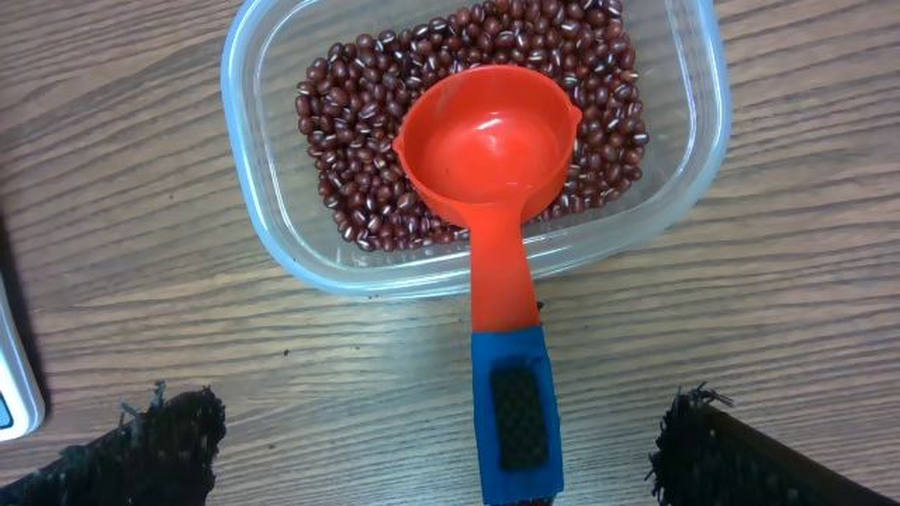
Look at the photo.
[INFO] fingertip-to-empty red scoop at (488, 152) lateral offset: right by 16 mm
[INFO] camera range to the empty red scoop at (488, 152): 184 mm
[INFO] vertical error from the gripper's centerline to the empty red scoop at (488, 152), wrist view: up by 31 mm
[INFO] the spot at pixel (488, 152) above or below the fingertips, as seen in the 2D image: above
